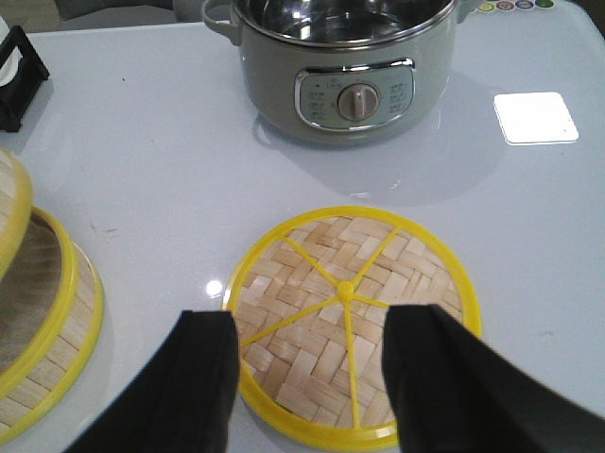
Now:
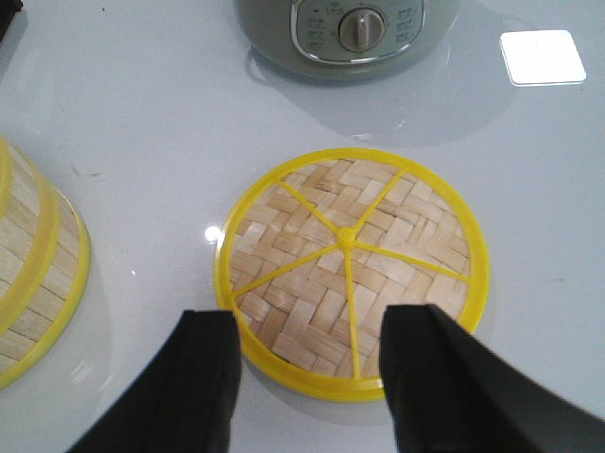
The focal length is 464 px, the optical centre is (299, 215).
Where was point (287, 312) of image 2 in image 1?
[290, 363]
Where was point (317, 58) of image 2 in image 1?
[318, 126]
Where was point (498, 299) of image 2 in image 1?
hidden
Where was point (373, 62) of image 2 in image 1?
[369, 129]
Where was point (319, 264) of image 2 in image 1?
[321, 316]
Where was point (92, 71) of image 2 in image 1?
[111, 135]
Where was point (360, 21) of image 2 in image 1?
[357, 94]
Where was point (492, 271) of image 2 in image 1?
[485, 324]
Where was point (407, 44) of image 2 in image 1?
[400, 114]
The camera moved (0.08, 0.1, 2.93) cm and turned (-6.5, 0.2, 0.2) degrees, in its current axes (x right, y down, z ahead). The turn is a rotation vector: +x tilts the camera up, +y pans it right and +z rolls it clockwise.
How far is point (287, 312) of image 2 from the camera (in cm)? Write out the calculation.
Same point in image 1: (290, 363)
Lens distortion: small
Corrected for the turn = (290, 363) rotated by (6.5, -0.2, -0.2) degrees = (289, 307)
Disparity in y = 307 - 312 = -5 px, too small to triangulate
Depth by eye ≈ 35.1 cm
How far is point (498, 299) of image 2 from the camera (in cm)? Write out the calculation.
Same point in image 1: hidden, so can't triangulate
Depth by eye ≈ 37.3 cm
